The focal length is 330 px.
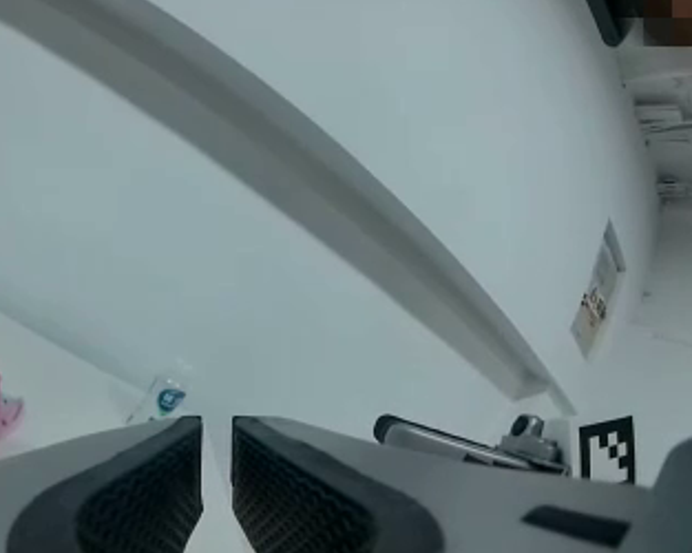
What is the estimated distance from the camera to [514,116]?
1032 mm

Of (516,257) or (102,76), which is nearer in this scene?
(102,76)

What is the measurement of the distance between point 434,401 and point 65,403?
3.919ft

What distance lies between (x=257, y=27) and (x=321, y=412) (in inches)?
40.54

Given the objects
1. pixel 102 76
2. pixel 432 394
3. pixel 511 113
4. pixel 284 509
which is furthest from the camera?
pixel 432 394

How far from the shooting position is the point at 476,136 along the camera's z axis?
0.94m

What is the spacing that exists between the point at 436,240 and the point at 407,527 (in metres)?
0.90

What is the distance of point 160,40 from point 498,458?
905 mm

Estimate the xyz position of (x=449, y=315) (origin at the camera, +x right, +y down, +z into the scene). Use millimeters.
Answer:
(365, 134, 1222)

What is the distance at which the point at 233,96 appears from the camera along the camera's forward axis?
0.70 m

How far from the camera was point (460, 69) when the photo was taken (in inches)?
34.83

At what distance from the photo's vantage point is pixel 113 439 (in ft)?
0.25

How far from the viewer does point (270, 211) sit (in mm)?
810

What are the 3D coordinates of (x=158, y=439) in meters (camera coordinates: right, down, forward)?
(-0.051, 0.049, 0.081)

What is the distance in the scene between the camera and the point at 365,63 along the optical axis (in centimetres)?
71.7

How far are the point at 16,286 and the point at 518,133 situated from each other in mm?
1486

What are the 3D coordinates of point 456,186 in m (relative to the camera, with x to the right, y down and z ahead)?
(0.303, -0.233, 0.917)

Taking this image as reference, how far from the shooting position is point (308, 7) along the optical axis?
62.1 cm

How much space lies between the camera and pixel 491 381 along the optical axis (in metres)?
1.46

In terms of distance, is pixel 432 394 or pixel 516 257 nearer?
pixel 516 257

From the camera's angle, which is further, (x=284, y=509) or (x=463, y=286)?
(x=463, y=286)

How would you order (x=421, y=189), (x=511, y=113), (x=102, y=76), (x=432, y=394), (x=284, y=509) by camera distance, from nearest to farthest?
(x=284, y=509), (x=102, y=76), (x=421, y=189), (x=511, y=113), (x=432, y=394)

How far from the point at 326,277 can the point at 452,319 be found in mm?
547
